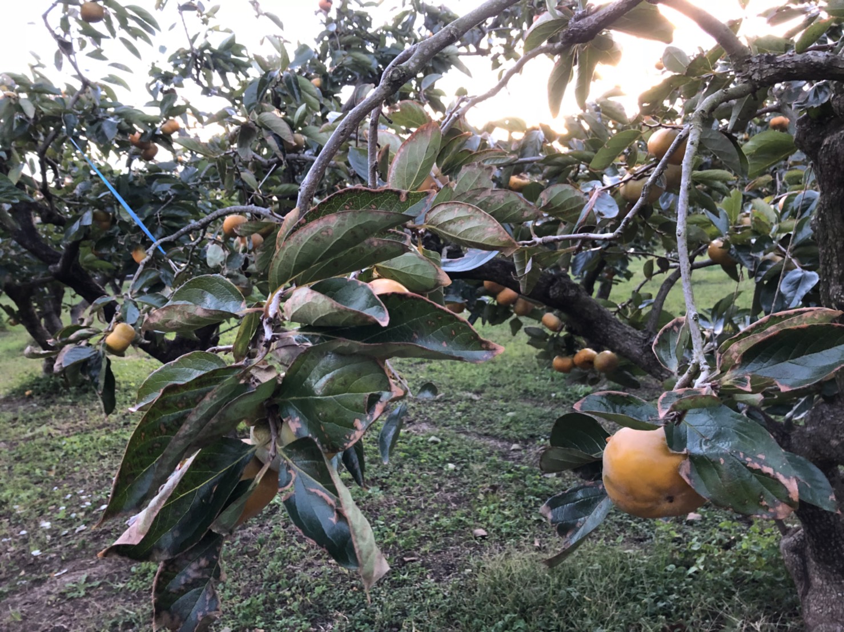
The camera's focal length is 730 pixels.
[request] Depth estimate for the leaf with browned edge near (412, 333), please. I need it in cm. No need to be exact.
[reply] roughly 58cm
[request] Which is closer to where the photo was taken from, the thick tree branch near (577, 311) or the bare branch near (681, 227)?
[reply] the bare branch
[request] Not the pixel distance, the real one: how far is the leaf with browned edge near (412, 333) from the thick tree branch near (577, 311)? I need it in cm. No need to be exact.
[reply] roughly 121cm
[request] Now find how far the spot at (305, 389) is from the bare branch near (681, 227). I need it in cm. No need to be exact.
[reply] roughly 37cm
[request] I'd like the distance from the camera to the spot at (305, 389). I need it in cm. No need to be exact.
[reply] roughly 58cm
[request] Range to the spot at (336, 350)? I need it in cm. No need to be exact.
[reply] roughly 58cm
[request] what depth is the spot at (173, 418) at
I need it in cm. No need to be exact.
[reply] roughly 55cm
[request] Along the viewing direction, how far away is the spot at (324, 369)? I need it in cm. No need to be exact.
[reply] roughly 58cm
